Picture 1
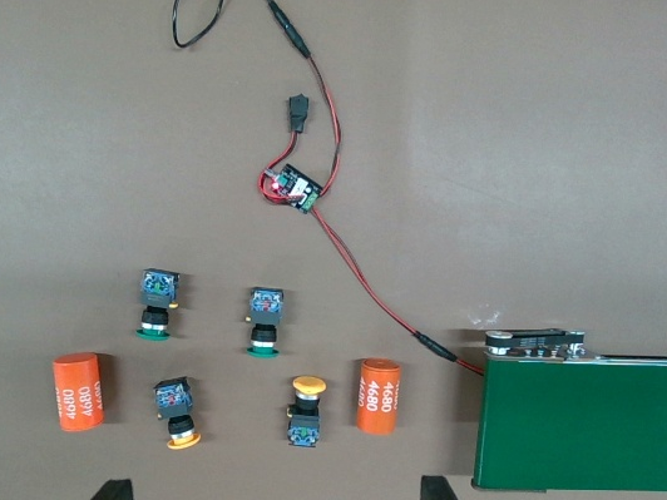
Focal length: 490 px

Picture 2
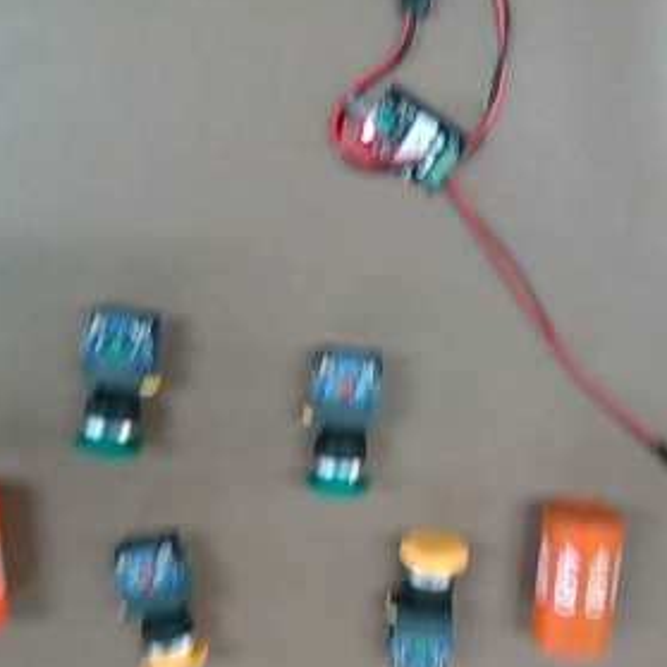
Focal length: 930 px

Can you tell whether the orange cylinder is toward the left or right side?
right

